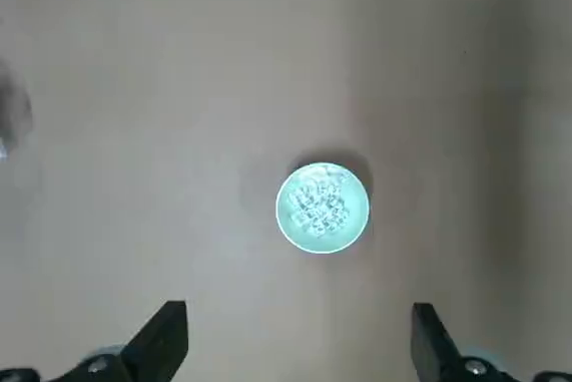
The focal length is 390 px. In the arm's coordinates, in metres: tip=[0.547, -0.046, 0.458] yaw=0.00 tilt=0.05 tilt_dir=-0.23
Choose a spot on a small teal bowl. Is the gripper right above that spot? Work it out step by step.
Small teal bowl: at (315, 174)
Where the gripper would land: (308, 177)
Offset right in the picture ≈ 0.010 m
Offset up in the picture ≈ 0.003 m
Picture right, in the arm's axes = (cos(yaw), sin(yaw)) = (cos(0.00), sin(0.00)) = (1.000, 0.000)
Picture up, in the arm's axes = (-sin(yaw), cos(yaw)) = (0.000, 1.000)
Move = offset right × picture right + offset up × picture up = 0.010 × (1.000, 0.000) + 0.003 × (0.000, 1.000) = (0.010, 0.003) m
Goal = tip + move = (0.547, -0.046) + (0.010, 0.003) = (0.557, -0.043) m
Distance to move = √(0.010² + 0.003²) = 0.010 m
Lined up (within 0.02 m)? 0.010 < 0.02, so yes
